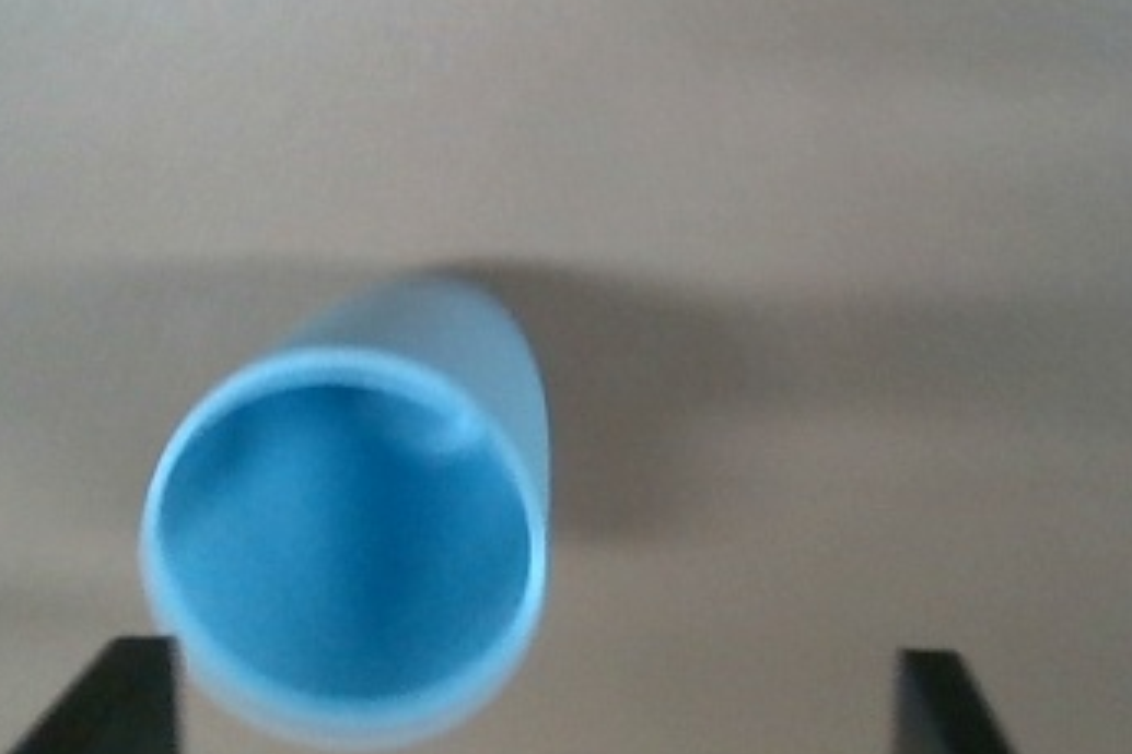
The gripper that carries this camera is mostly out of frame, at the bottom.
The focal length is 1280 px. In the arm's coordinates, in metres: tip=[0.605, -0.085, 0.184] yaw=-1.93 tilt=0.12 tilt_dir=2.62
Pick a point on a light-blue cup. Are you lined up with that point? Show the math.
Light-blue cup: pixel (349, 499)
Where the gripper would land: (591, 335)
Error right in the image ≈ -0.060 m
Error up in the image ≈ -0.033 m
Image right, in the arm's axes = (cos(yaw), sin(yaw)) = (cos(-1.93), sin(-1.93)) = (-0.352, -0.936)
Image up, in the arm's axes = (-sin(yaw), cos(yaw)) = (0.936, -0.352)
Move = error right × image right + error up × image up = -0.060 × (-0.352, -0.936) + (-0.033) × (0.936, -0.352) = (-0.010, 0.068) m
Goal = tip + move = (0.605, -0.085) + (-0.010, 0.068) = (0.595, -0.017) m
Length of the move = √((-0.010)² + 0.068²) = 0.069 m
Lined up (within 0.02 m)? 0.069 ≥ 0.02, so no
